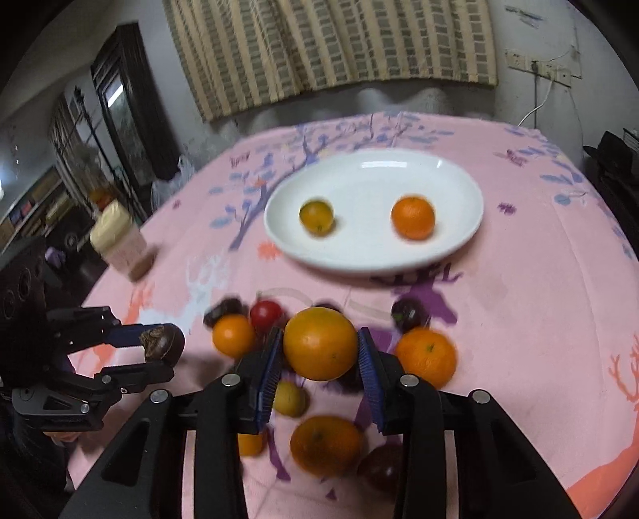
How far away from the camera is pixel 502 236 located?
8.20 inches

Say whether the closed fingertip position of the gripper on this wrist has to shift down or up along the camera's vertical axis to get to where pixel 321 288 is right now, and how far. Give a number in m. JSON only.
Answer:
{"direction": "up", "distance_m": 0.022}

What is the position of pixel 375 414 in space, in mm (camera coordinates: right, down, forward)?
(19, 50, 74)

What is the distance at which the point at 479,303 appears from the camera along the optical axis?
172 mm

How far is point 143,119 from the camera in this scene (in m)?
0.977

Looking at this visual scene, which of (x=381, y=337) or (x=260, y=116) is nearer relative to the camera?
(x=381, y=337)

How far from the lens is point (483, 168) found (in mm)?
305

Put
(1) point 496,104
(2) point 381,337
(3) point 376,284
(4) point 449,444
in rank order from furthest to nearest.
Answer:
(1) point 496,104
(3) point 376,284
(2) point 381,337
(4) point 449,444

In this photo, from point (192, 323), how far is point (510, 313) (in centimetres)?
30.7

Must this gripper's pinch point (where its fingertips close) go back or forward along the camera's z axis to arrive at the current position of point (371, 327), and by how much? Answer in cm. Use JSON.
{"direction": "forward", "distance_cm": 6.0}

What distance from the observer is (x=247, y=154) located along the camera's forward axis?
56.4 centimetres

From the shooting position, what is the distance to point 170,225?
0.415 meters

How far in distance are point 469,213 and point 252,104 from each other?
1.172m

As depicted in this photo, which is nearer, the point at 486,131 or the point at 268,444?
the point at 268,444

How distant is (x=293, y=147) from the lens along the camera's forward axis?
19.56 inches

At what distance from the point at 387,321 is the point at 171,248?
0.354 metres

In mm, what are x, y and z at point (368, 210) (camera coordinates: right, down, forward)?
(57, -74, 287)

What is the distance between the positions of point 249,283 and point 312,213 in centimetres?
10.0

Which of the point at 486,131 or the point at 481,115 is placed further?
the point at 481,115

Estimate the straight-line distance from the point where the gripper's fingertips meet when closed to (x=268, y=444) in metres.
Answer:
0.096

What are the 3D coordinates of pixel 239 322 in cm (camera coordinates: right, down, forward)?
(-6.5, 4.0, 18.7)

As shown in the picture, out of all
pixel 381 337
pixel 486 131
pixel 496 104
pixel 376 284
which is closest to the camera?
pixel 381 337

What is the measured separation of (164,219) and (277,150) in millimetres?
299

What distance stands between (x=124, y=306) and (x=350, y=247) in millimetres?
354

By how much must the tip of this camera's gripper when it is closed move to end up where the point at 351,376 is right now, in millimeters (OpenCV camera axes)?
(19, 33, 23)

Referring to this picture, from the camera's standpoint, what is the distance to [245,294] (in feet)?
0.810

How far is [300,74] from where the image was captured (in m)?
0.745
